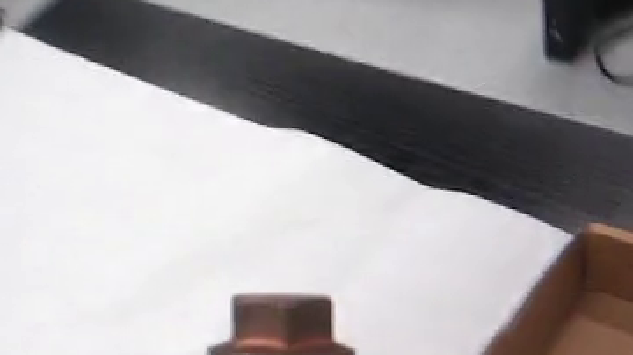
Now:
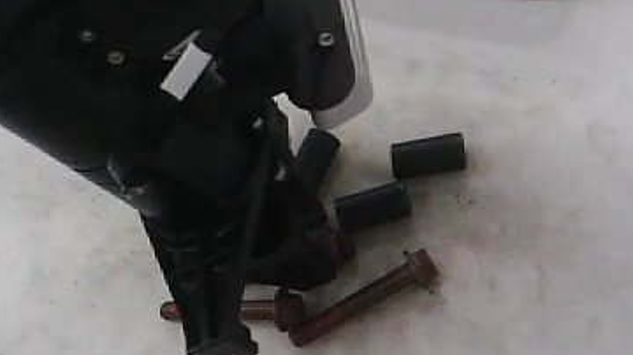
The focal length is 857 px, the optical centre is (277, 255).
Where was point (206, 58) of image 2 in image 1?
out of view
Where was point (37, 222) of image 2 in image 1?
out of view
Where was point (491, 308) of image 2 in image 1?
out of view
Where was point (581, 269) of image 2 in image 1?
out of view
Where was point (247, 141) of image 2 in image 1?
out of view
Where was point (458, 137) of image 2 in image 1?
out of view
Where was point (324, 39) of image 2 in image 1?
out of view
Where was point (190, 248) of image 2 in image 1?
out of view
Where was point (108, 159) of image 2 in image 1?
out of view
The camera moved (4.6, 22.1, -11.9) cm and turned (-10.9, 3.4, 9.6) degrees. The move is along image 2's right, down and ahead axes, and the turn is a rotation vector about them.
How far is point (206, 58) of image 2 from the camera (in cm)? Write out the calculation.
Match in image 1: out of view, so can't triangulate
Estimated depth ≈ 28.5 cm
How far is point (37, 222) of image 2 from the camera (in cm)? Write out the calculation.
Match in image 1: out of view, so can't triangulate
Estimated depth ≈ 48.3 cm
